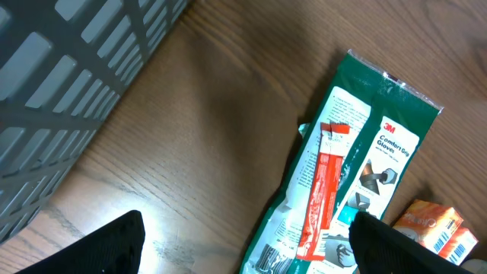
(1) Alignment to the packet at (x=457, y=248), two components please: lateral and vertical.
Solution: 24.7 centimetres to the right, 16.9 centimetres down
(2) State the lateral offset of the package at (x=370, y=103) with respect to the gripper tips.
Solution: 14.1 centimetres to the right
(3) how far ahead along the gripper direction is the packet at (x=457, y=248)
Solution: 12.9 centimetres
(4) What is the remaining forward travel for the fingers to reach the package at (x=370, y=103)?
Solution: 19.4 centimetres
